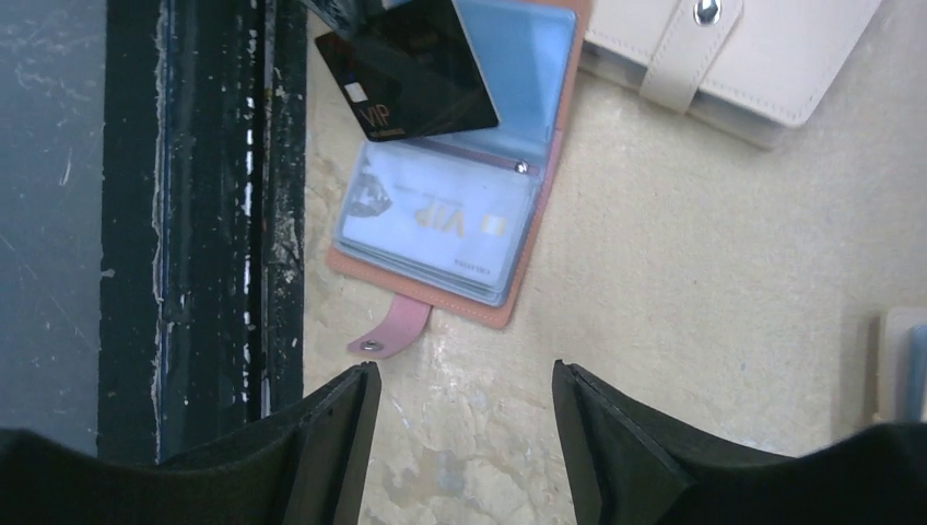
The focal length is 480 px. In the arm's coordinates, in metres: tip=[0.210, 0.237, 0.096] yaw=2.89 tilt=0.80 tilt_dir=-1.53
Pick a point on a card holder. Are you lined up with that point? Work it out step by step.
Card holder: at (445, 196)
Going straight down, the gripper lands at: (518, 344)
Error right in the picture ~ -0.032 m
Error up in the picture ~ 0.073 m
Picture right, in the arm's axes = (cos(yaw), sin(yaw)) = (cos(2.89), sin(2.89)) = (-0.969, 0.249)
Picture up, in the arm's axes = (-sin(yaw), cos(yaw)) = (-0.249, -0.969)
Move = error right * picture right + error up * picture up = -0.032 * (-0.969, 0.249) + 0.073 * (-0.249, -0.969) = (0.013, -0.079) m
New position = tip + move = (0.210, 0.237) + (0.013, -0.079) = (0.223, 0.158) m
Distance to move = sqrt(0.013**2 + (-0.079)**2) = 0.080 m
Lined up (within 0.02 m)? 0.080 >= 0.02, so no
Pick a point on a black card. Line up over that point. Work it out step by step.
Black card: at (403, 68)
Going straight down, the gripper lands at: (518, 344)
Error right in the picture ~ -0.037 m
Error up in the picture ~ 0.120 m
Picture right, in the arm's axes = (cos(yaw), sin(yaw)) = (cos(2.89), sin(2.89)) = (-0.969, 0.249)
Picture up, in the arm's axes = (-sin(yaw), cos(yaw)) = (-0.249, -0.969)
Move = error right * picture right + error up * picture up = -0.037 * (-0.969, 0.249) + 0.120 * (-0.249, -0.969) = (0.006, -0.125) m
New position = tip + move = (0.210, 0.237) + (0.006, -0.125) = (0.216, 0.112) m
Distance to move = sqrt(0.006**2 + (-0.125)**2) = 0.125 m
Already lined up (within 0.02 m)? 0.125 >= 0.02, so no
